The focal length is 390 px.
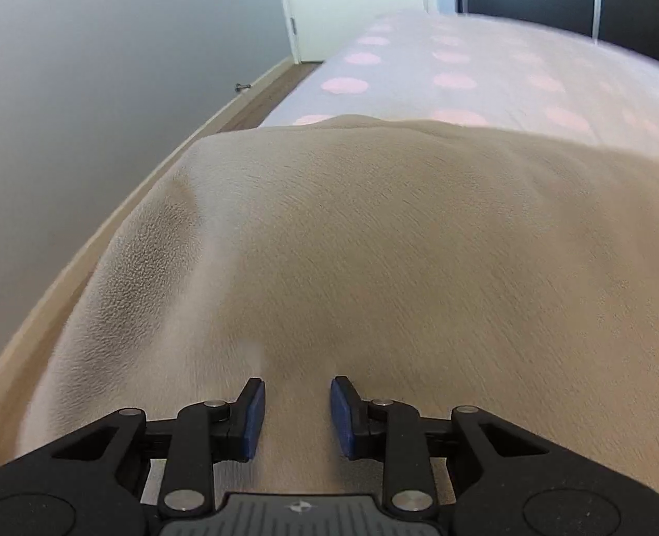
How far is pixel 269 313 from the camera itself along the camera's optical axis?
137mm

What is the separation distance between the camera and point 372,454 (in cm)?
9.1

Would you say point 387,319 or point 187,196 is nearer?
point 387,319

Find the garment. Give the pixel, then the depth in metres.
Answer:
[376,259], 0.147 metres

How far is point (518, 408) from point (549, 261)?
6.5 centimetres

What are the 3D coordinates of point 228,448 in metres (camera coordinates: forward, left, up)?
(0.085, 0.024, -0.044)

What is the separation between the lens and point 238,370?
128mm

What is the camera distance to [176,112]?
127.7 cm

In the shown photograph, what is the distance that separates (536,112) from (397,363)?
1.473 ft

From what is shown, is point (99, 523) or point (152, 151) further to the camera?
point (152, 151)

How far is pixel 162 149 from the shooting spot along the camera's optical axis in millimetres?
1254

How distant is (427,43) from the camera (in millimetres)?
647

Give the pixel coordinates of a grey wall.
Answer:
(37, 129)

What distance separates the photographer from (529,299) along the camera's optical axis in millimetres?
137

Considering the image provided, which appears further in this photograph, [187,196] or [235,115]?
[235,115]

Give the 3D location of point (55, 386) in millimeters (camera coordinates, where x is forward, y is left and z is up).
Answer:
(121, 108, -45)

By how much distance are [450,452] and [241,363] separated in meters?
0.077

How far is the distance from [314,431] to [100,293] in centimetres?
10.3

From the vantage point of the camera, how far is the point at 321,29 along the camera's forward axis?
1.883 metres
